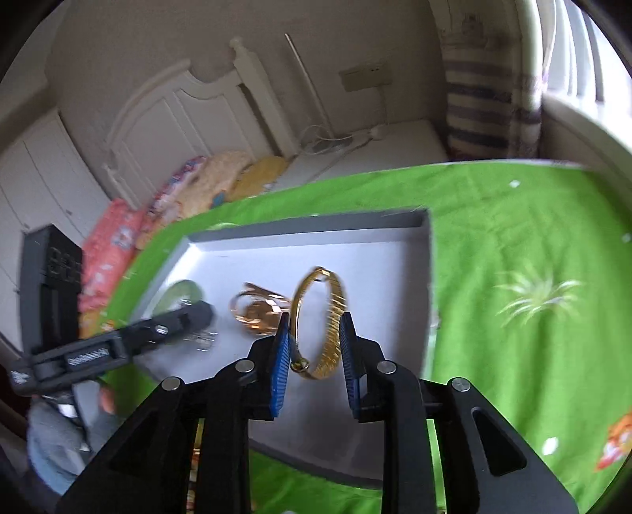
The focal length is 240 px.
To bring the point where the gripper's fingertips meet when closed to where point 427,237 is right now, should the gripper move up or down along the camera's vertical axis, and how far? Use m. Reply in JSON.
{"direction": "up", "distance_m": 0.054}

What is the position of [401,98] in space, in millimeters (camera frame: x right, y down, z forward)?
(302, -589, 700)

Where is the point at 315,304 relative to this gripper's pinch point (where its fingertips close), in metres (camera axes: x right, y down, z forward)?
(-0.003, -0.005, 0.050)

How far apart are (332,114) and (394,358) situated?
36.48 inches

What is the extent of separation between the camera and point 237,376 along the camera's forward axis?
70 mm

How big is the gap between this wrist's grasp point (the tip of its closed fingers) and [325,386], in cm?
3.9

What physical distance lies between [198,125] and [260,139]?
0.338 m

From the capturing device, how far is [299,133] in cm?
90.5

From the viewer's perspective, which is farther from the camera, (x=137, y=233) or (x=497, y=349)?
(x=137, y=233)

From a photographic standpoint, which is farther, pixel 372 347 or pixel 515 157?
pixel 515 157

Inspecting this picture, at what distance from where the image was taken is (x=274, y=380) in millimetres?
74

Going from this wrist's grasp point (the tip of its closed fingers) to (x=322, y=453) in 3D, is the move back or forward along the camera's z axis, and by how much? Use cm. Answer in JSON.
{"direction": "back", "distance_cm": 2.5}

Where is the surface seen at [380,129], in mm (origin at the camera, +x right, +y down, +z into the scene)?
(201, -426, 689)

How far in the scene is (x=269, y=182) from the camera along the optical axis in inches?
31.85

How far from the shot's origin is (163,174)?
119.6 cm

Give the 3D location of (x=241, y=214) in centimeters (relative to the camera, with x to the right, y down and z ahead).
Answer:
(-10.9, -6.6, 32.9)

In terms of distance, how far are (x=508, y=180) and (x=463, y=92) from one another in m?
0.402

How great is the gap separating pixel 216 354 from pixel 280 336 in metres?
0.116

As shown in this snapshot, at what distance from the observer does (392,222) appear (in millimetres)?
180

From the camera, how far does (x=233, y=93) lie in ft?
2.546

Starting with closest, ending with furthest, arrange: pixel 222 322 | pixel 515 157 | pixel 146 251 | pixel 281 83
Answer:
pixel 222 322, pixel 515 157, pixel 146 251, pixel 281 83

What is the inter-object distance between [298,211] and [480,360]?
0.779 feet

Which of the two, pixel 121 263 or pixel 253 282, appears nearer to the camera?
pixel 253 282

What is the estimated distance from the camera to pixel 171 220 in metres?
0.803

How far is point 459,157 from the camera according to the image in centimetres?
51.6

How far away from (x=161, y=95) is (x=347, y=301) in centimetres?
129.8

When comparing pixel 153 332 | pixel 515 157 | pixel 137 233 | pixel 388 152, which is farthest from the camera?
pixel 137 233
